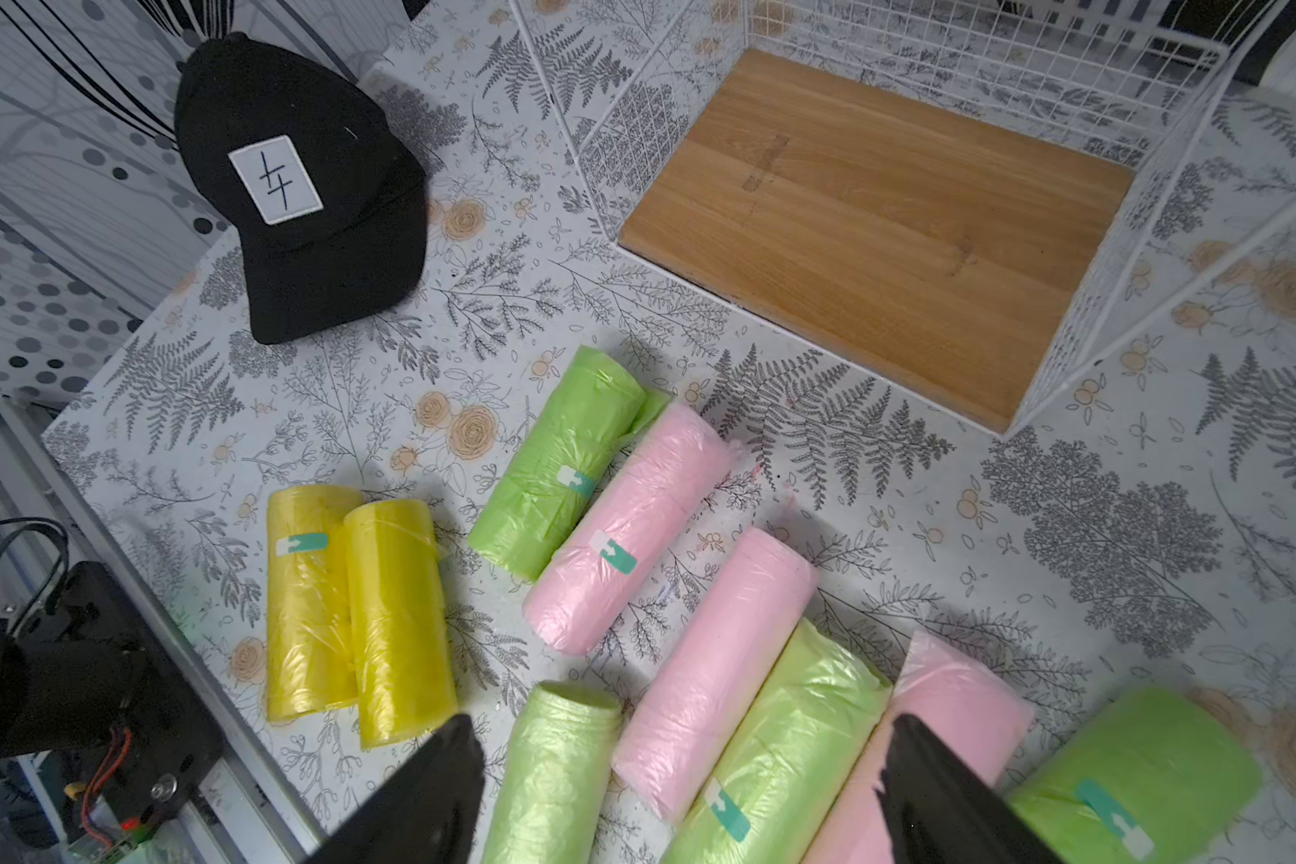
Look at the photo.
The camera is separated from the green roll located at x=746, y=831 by 0.23 metres.
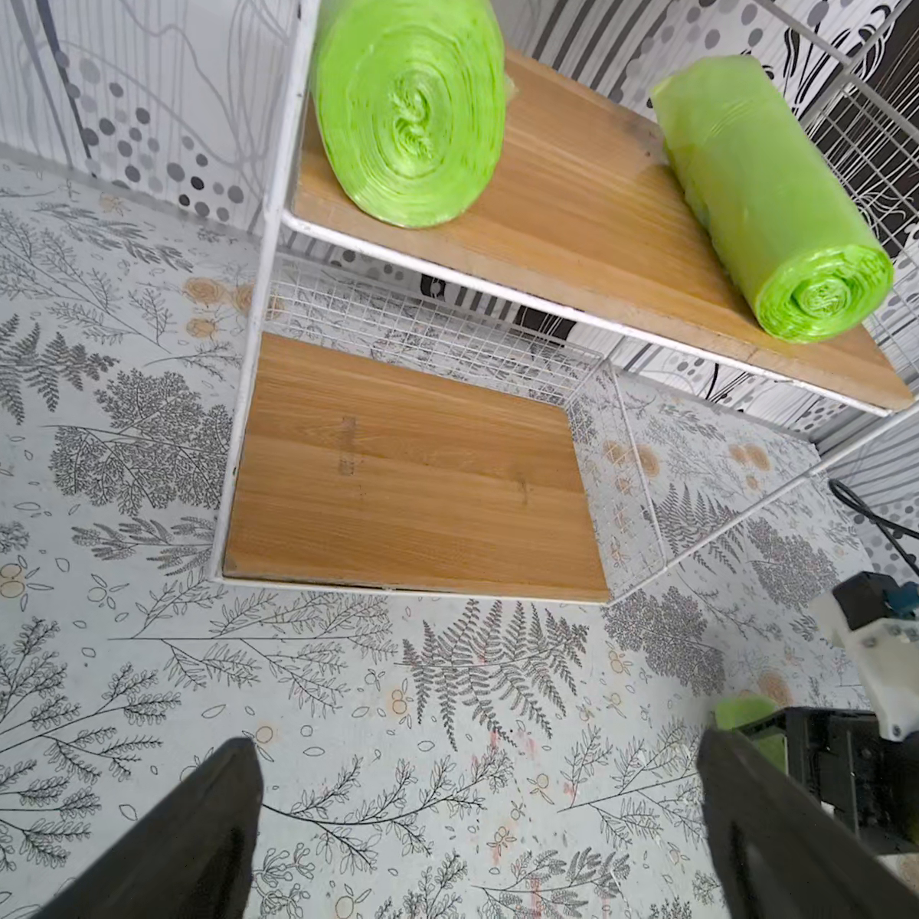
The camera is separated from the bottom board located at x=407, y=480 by 0.39 metres.
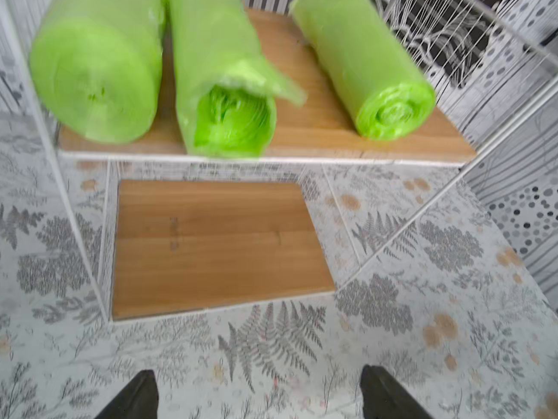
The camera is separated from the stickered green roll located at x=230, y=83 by 0.12 metres.
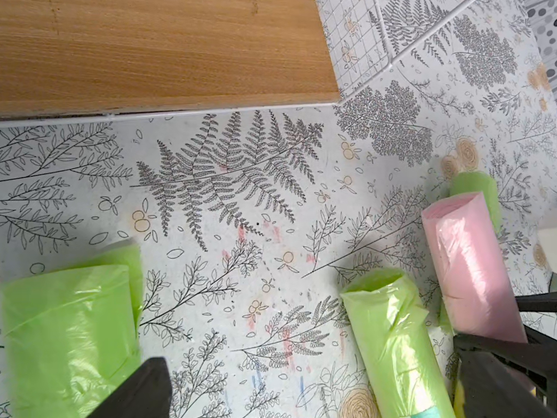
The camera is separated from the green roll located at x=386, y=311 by 0.26 metres.
